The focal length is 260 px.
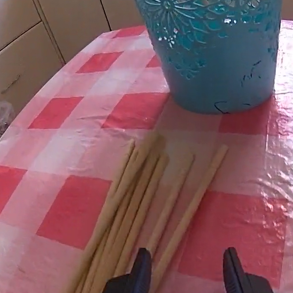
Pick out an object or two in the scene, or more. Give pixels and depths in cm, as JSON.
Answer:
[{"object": "blue perforated plastic holder", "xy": [209, 21], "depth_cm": 15.6}]

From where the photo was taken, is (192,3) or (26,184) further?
(26,184)

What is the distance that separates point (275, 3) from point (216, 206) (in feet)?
0.493

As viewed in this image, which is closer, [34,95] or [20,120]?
[20,120]

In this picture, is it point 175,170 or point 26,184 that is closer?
point 175,170

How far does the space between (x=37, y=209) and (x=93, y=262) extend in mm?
76

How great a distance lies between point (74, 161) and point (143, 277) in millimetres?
151

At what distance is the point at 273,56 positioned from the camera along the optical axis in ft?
0.617

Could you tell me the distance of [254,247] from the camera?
0.407ft

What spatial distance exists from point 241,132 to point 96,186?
11.7 centimetres

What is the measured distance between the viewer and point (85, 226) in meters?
0.168

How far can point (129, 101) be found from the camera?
267 millimetres

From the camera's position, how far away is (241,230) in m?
0.134

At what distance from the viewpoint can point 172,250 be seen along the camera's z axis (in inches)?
5.44

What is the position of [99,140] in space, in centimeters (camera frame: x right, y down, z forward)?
(-4.2, -0.6, 23.3)

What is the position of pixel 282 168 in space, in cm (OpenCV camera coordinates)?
(8.9, 1.2, 15.7)

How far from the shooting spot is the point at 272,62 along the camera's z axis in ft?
0.620

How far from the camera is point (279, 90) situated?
0.718 feet
